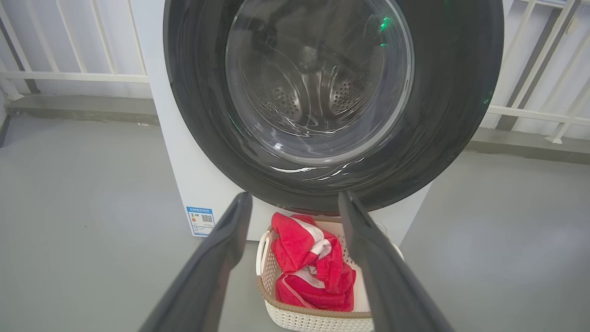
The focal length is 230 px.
Input: Taking 80 cm as the threshold, is the surface at x=439, y=141 beyond it from the camera? (Y/N)
Output: N
Input: Taking 20 cm as the threshold, is the surface at x=393, y=160 beyond it from the camera? (Y/N)
Output: Y
Input: Taking 24 cm as the threshold, is the surface at x=258, y=76 beyond it from the camera? (Y/N)
Output: Y
Input: Taking 55 cm as the threshold, is the surface at x=171, y=197 beyond it from the camera? (Y/N)
Output: Y
Input: Taking 90 cm as the threshold, is the surface at x=381, y=28 beyond it from the camera? (Y/N)
Output: N
Input: Taking 70 cm as the threshold, is the surface at x=466, y=122 beyond it from the camera? (Y/N)
Output: N
Input: What distance separates the surface at x=94, y=185 from the camera? [centimetres] Use a full sentence.
Output: The distance between the lens and the surface at x=94, y=185 is 86.1 cm.
